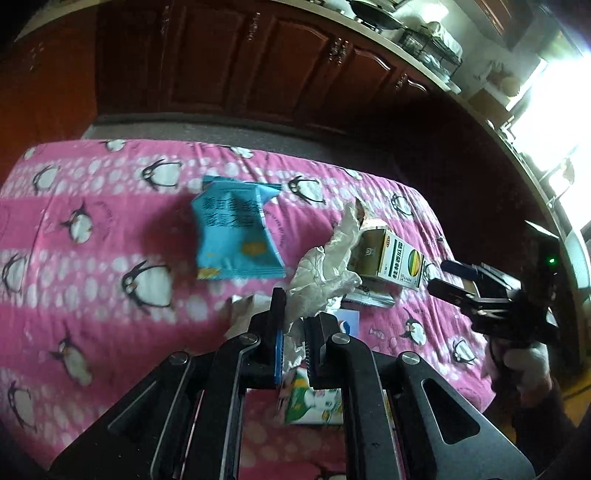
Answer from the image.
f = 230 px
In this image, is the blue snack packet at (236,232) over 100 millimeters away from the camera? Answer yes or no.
Yes
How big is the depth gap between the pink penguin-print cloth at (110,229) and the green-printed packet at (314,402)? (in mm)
~36 millimeters
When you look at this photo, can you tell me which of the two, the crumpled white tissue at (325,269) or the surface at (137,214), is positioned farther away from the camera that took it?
The surface at (137,214)
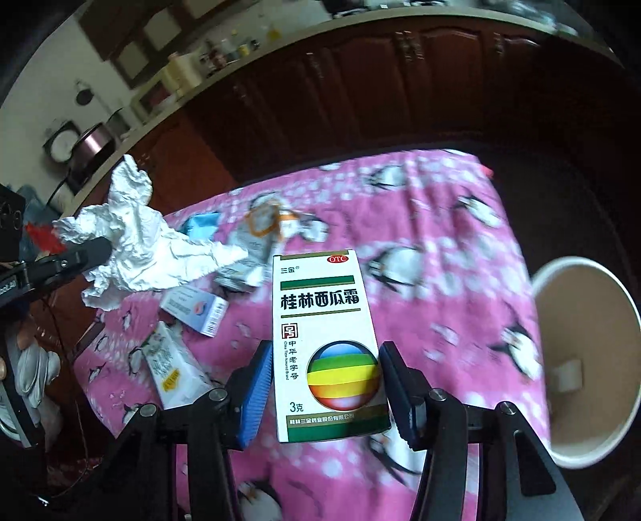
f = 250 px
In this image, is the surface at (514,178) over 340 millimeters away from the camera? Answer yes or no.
Yes
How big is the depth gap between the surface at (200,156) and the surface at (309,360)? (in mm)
~1054 millimeters
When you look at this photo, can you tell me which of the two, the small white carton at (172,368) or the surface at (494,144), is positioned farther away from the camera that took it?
The surface at (494,144)
